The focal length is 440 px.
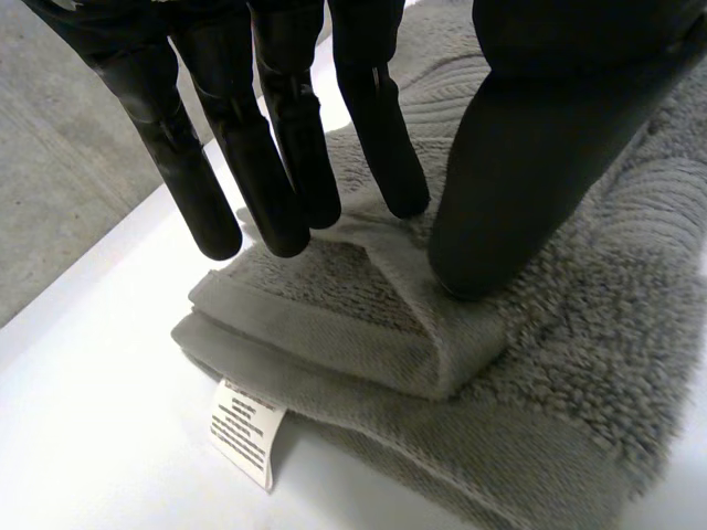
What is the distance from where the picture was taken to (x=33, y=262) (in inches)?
19.95

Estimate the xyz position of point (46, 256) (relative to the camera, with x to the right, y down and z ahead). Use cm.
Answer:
(-36.8, -1.4, 51.4)

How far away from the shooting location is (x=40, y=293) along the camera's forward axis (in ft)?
1.69

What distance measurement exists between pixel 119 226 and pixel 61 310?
6.15 inches

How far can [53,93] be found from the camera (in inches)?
19.82

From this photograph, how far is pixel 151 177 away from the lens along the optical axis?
0.59 m

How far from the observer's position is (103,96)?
0.54 meters

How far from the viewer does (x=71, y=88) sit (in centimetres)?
51.5

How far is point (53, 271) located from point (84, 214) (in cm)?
7.7

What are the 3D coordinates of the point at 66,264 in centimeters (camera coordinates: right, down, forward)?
(-35.4, -0.5, 52.8)

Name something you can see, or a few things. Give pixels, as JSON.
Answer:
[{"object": "white care label", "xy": [245, 428]}]

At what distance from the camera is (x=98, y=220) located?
54.9cm

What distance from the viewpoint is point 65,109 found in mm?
513
